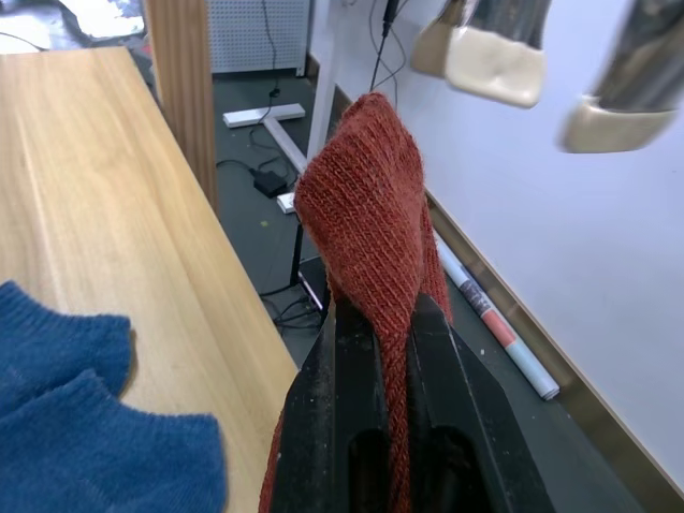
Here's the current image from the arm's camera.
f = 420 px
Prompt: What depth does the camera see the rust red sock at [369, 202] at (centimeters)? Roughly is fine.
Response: roughly 7 centimeters

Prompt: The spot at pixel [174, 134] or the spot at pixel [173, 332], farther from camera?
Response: the spot at pixel [174, 134]

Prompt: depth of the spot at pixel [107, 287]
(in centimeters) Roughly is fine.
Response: roughly 24 centimeters

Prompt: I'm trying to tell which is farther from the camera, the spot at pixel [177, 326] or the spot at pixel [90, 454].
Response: the spot at pixel [177, 326]

